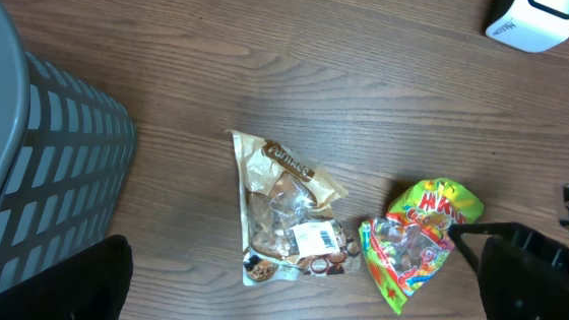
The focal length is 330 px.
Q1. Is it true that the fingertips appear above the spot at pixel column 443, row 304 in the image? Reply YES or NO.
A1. YES

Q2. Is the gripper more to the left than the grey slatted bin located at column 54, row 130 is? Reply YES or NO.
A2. NO

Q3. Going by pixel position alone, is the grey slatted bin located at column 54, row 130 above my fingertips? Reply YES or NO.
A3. YES

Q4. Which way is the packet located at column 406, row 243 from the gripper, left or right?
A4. right

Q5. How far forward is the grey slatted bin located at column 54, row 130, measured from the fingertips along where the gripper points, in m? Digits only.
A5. 0.120

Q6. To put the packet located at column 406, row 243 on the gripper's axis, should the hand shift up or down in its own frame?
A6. down

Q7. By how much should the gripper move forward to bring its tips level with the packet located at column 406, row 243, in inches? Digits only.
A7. 9.2

